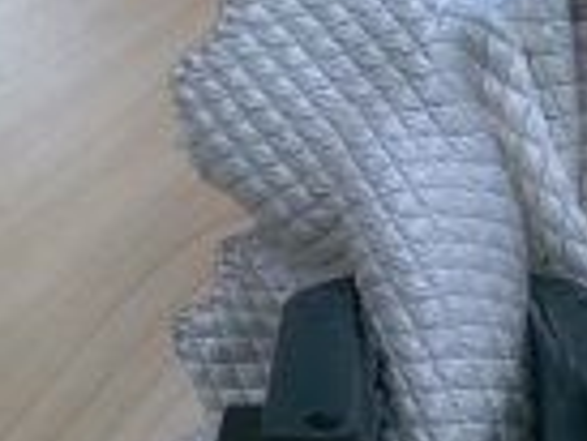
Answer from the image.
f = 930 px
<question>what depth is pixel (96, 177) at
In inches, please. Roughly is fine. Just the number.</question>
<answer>11</answer>
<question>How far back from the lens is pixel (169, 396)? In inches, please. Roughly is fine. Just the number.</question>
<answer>9</answer>
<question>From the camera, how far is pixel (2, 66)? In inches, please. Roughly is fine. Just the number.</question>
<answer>12</answer>
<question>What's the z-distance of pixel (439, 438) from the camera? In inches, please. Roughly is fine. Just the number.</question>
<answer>3</answer>
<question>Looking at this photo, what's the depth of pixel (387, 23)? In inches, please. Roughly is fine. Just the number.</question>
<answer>4</answer>
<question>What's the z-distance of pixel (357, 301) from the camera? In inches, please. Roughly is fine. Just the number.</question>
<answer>3</answer>
